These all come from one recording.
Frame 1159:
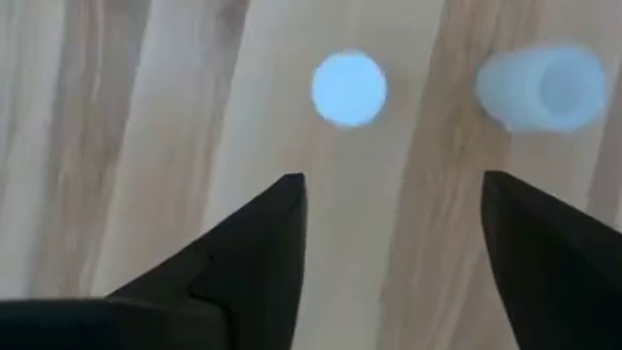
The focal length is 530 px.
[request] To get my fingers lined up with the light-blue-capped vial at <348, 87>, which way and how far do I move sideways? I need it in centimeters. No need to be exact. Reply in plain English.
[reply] Just about 1 centimeter to the left.
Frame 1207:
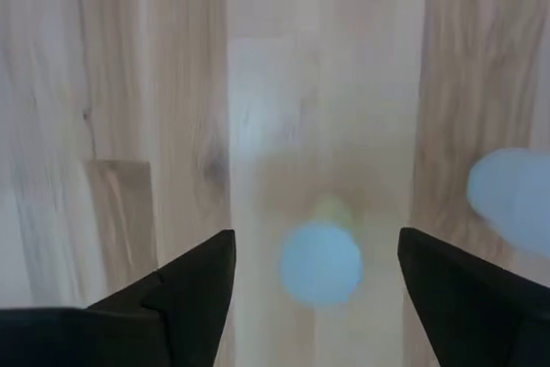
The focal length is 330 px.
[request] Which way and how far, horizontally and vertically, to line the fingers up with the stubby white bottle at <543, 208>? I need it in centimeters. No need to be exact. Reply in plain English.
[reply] 6 centimeters to the right and 2 centimeters up in the gripper's own frame.
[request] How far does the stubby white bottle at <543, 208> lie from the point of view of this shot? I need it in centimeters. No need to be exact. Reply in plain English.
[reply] 9 centimeters from the camera.
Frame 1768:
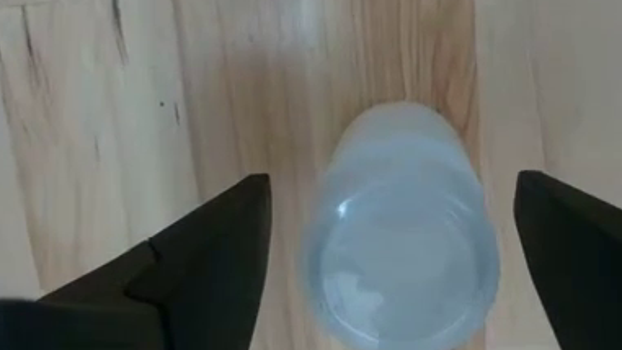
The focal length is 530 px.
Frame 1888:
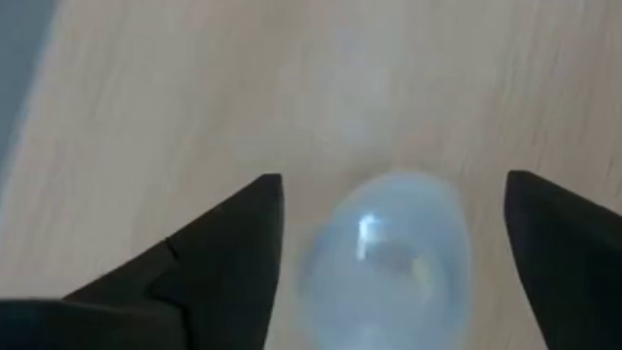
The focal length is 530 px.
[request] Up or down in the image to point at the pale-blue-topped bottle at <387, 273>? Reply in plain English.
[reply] It has to go down to point at the pale-blue-topped bottle at <387, 273>.
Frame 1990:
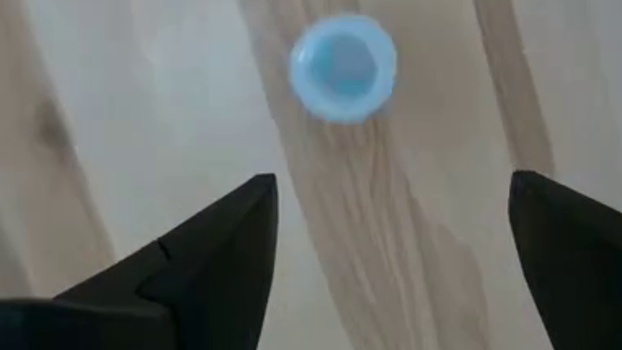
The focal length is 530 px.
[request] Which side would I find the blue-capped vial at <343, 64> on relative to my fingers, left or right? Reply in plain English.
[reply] That's left.
